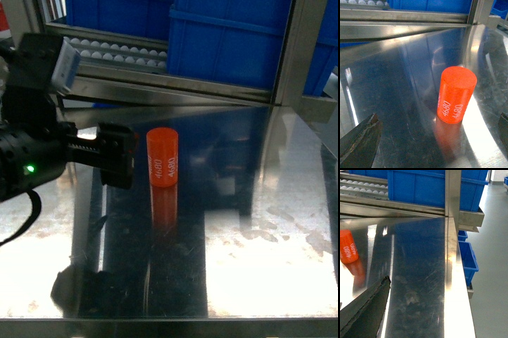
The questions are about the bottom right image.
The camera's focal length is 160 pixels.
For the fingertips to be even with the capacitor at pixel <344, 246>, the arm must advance twenty-eight centimetres.
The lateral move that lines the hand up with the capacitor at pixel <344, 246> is twenty-six centimetres to the left.
